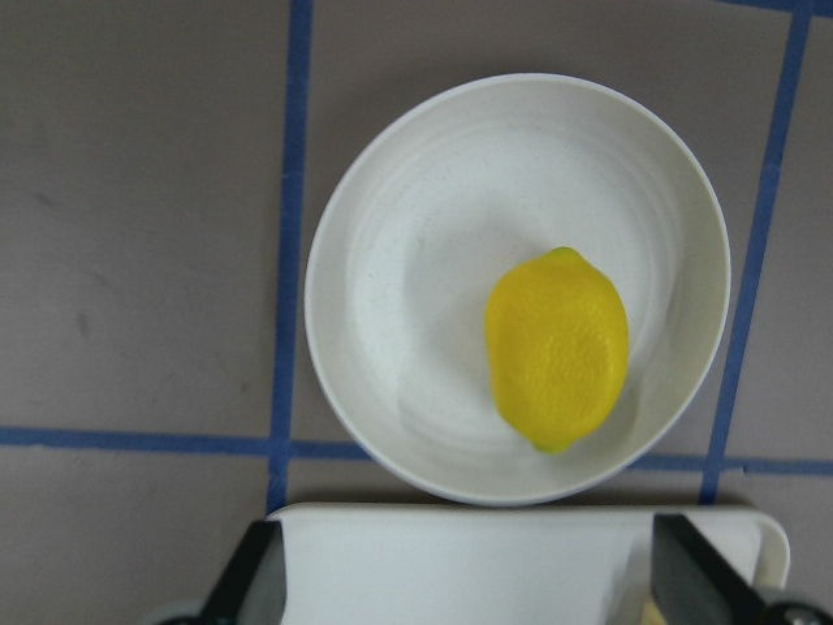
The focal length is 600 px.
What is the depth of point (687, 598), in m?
0.13
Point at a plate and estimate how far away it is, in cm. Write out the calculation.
Location: (510, 168)
Edges: (361, 444), (673, 132)
Size in pixels = √((673 - 361)² + (444 - 132)²) = 441 px
Physical size ≈ 19.9 cm
Distance from the camera = focal length · physical size / size in pixels = 600 · 19.9 / 441 = 27.1 cm
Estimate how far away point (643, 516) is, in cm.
33.4
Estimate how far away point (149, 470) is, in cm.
30.7
